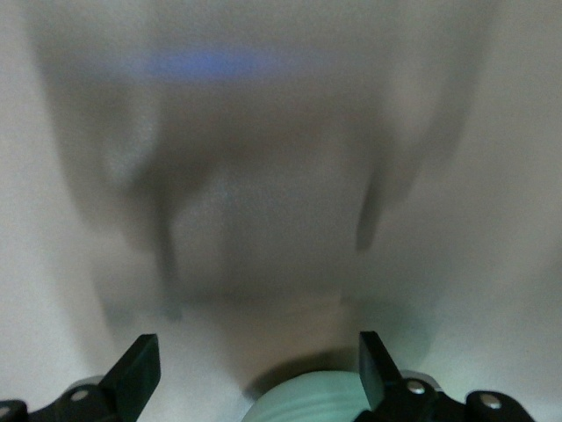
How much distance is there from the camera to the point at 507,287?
205 mm

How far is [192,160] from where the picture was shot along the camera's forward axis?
0.127 meters

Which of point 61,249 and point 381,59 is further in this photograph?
point 61,249

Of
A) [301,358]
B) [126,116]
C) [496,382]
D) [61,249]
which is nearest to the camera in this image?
[126,116]

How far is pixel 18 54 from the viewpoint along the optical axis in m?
0.100

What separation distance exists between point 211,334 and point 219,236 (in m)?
0.068

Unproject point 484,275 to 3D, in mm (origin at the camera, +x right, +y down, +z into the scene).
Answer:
(116, 37, 195)

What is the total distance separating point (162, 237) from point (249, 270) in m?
0.043

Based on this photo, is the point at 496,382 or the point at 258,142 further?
the point at 496,382

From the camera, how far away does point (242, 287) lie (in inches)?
6.66

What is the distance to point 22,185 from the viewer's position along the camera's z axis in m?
0.122

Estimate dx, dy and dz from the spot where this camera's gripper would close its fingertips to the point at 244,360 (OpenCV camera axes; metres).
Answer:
(-0.012, 0.029, 0.040)

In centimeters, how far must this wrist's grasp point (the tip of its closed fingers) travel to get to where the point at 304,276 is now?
3.6

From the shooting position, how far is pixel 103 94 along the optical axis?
4.33 inches

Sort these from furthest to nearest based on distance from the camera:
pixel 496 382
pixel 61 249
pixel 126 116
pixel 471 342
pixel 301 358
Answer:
pixel 496 382
pixel 471 342
pixel 301 358
pixel 61 249
pixel 126 116

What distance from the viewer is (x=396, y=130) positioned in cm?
13.4

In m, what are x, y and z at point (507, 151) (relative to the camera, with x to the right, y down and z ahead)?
(0.099, -0.027, 0.148)

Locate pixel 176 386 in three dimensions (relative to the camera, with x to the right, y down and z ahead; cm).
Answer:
(-6.6, 10.7, 20.7)

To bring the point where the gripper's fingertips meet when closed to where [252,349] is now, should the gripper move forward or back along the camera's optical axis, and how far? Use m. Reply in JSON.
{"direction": "forward", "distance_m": 0.036}

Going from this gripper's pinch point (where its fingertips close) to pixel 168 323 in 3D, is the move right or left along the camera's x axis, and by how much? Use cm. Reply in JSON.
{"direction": "left", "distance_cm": 4.9}

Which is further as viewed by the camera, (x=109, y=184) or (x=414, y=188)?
(x=414, y=188)

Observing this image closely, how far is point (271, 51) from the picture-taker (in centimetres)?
11.1

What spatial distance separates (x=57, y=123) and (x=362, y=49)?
106 millimetres

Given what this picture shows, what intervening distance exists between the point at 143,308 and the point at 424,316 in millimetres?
162

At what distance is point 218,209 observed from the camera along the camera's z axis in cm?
14.2

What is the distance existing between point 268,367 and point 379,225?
118 millimetres

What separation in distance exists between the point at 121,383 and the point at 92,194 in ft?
0.226
